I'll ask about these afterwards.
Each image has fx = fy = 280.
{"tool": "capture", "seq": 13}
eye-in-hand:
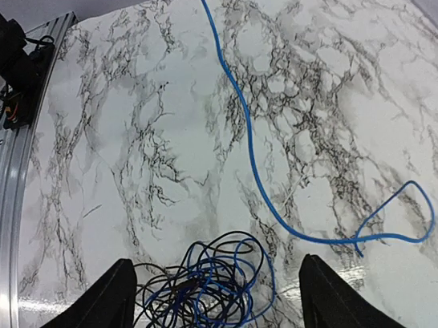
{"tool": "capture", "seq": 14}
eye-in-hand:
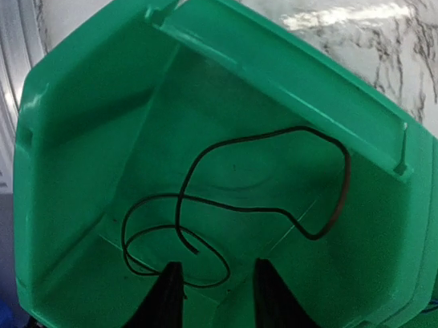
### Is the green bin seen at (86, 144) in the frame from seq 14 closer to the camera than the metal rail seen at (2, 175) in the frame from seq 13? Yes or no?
Yes.

